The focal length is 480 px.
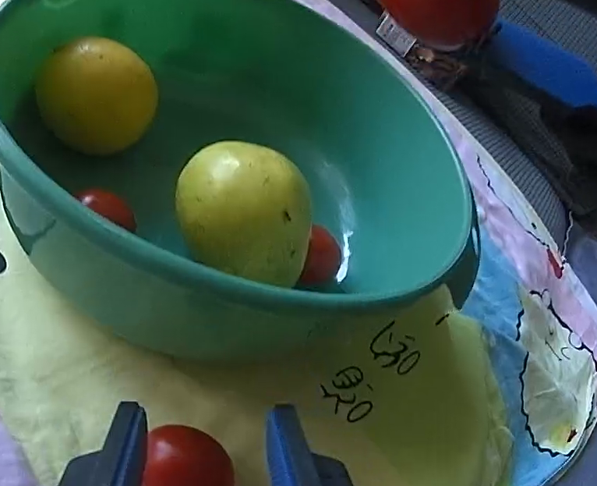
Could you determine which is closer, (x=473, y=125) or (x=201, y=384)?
(x=201, y=384)

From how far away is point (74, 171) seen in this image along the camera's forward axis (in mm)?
192

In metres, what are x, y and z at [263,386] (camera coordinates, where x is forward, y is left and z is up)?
(0.179, 0.013, -0.055)

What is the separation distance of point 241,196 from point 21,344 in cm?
9.4

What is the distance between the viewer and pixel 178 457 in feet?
0.41

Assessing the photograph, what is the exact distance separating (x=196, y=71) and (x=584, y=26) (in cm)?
53.6

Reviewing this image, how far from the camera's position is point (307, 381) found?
191 mm

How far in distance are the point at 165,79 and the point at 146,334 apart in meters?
0.16

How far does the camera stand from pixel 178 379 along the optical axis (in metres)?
0.16

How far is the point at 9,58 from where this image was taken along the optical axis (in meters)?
0.15

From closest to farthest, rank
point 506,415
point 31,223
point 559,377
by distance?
1. point 31,223
2. point 506,415
3. point 559,377

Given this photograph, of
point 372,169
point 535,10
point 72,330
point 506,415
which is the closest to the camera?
point 72,330

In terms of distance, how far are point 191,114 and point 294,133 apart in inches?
2.31

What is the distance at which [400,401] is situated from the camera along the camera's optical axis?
206 mm

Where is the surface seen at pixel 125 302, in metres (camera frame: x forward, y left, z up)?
(0.126, 0.048, -0.016)

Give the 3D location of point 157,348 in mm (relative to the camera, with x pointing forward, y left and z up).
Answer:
(153, 47, -35)

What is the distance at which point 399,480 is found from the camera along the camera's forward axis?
0.608 ft

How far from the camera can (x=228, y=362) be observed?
0.558ft

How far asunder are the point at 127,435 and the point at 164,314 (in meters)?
0.04

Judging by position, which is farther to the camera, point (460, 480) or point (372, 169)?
point (372, 169)

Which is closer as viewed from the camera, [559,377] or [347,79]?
[347,79]

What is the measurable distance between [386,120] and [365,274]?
83mm

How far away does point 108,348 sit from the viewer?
0.519ft
